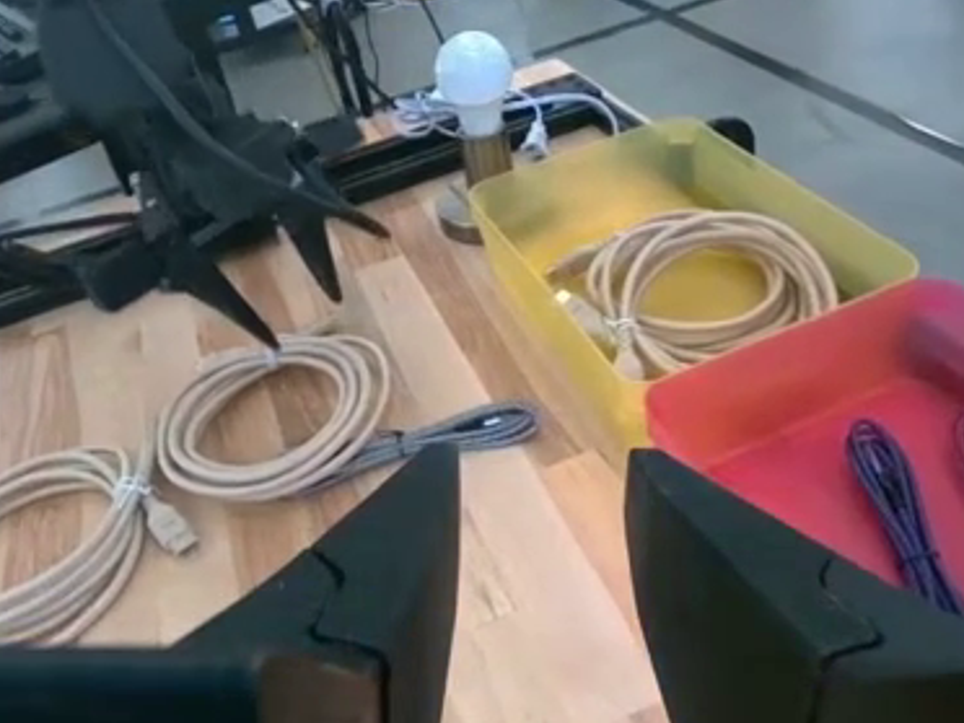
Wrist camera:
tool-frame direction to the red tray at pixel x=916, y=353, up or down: Down.
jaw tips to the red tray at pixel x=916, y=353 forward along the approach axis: 33.9 centimetres.
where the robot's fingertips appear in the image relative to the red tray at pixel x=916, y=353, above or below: Below.
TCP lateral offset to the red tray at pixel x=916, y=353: 23.5 centimetres right.
